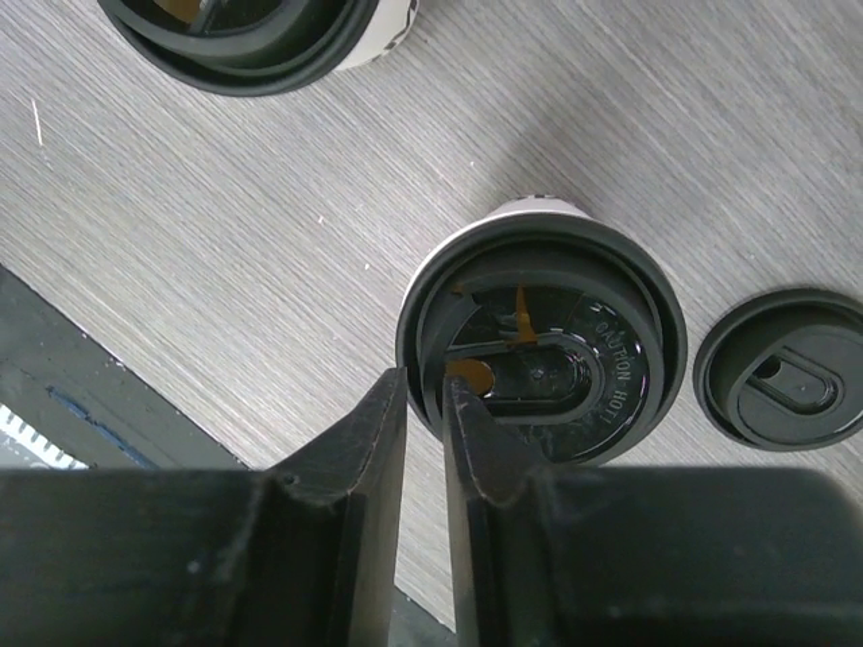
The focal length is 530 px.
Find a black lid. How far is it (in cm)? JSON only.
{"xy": [780, 363], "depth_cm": 25.1}
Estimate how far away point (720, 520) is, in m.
0.033
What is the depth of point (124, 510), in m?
0.033
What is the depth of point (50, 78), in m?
0.279
